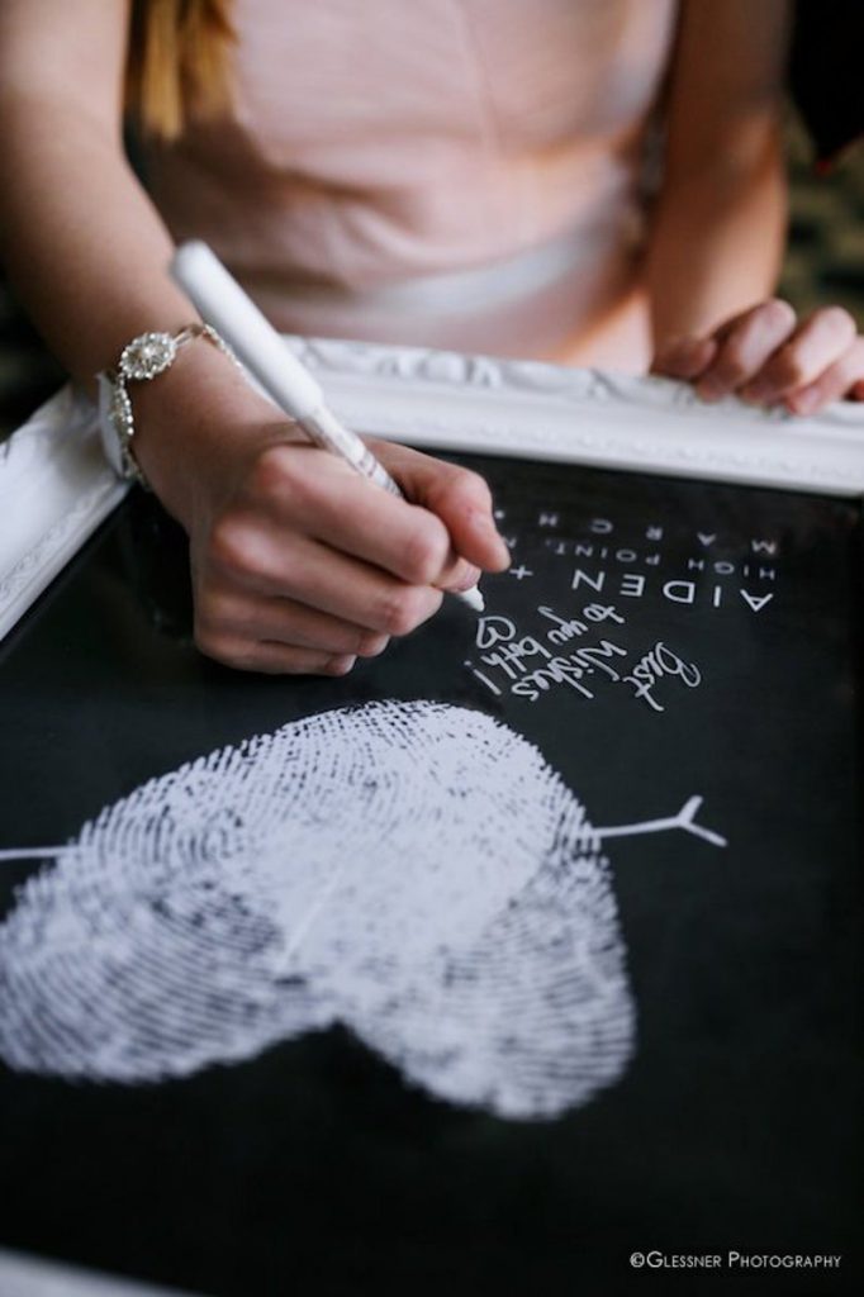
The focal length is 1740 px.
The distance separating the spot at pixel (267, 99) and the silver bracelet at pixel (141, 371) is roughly 17.1 cm.
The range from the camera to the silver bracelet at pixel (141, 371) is 47.3 cm.
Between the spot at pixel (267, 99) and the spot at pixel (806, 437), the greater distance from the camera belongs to the spot at pixel (267, 99).
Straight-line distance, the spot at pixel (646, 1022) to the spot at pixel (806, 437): 21.1 cm.
